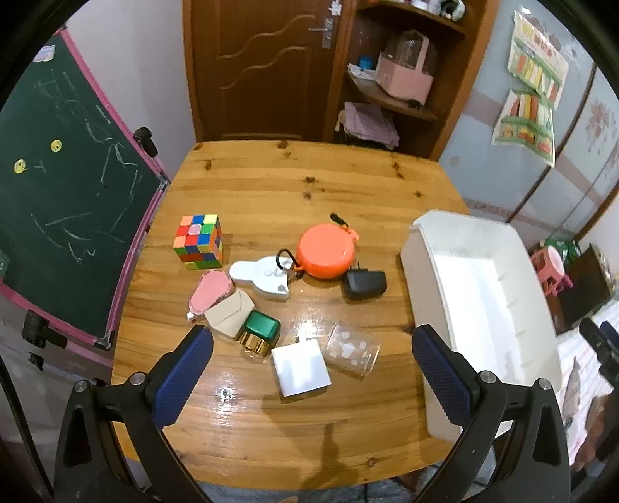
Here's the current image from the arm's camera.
To land on the colourful puzzle cube located at (x=199, y=242), should the green-capped gold bottle move up or down on screen?
[A] up
[B] down

A

What horizontal direction, left or right, takes the colourful puzzle cube located at (x=199, y=242) to the black plug adapter in this picture?
[A] left
[B] right

B

The white square box located at (x=301, y=368) is the target. Which way does the colourful puzzle cube located at (x=199, y=242) have to move in the image to reach it, right or left?
[A] left
[B] right

B

Horizontal centring check: should the white bin located at (x=483, y=294) move left or right, with the camera held still?
[A] left
[B] right

A

To bring the black plug adapter to the green-capped gold bottle, should the robot move it toward the left or the right side of the image?
[A] left
[B] right

A

The black plug adapter narrower than 11 cm?
[A] No
[B] Yes

B

